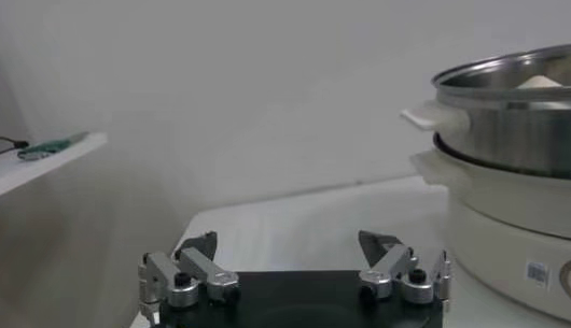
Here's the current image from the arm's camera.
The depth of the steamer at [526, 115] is 11.5 inches.
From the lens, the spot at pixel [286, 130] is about 27.6 inches away.
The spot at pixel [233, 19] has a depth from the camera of 25.3 inches.
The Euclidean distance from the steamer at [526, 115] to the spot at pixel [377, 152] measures 16.4 inches.
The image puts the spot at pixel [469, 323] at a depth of 14.0 inches.
